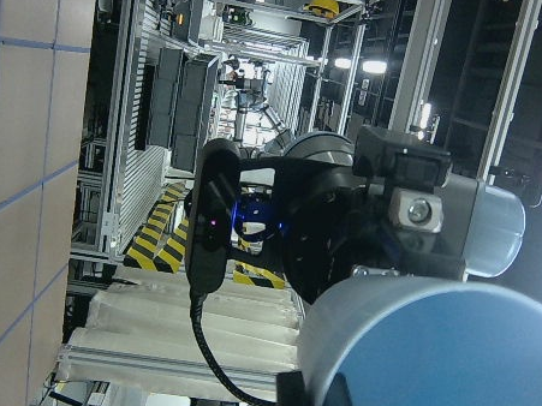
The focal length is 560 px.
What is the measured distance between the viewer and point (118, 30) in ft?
5.88

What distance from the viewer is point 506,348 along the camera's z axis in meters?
0.18

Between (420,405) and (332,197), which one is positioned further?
(332,197)

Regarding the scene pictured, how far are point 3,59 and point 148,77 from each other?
1298 mm

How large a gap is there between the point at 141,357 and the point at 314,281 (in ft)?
4.63

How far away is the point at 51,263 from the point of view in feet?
3.77

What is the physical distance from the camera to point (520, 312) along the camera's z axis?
169 mm

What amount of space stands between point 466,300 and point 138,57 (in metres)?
1.85

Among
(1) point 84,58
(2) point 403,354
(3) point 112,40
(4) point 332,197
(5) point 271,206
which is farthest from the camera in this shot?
(3) point 112,40

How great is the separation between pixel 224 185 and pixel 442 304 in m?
0.15

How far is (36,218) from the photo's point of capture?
1009mm

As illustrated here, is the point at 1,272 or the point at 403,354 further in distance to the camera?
the point at 1,272

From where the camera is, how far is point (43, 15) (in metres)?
0.88

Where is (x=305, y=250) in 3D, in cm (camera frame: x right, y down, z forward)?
(1.8, 2.4, 28.7)

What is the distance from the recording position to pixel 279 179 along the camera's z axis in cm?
30.6

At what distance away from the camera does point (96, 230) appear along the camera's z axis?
6.326ft

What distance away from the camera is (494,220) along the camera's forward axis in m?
0.32

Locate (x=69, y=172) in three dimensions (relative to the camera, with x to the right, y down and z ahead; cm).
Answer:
(-42.4, -6.4, 116.9)

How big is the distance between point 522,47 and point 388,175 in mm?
1195

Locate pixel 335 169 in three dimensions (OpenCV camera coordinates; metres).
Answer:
(0.035, -0.018, 0.302)

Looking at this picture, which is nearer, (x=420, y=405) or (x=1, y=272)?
(x=420, y=405)

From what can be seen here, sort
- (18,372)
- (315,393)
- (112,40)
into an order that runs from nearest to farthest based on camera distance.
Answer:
(315,393) < (18,372) < (112,40)

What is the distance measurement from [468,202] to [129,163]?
1781mm
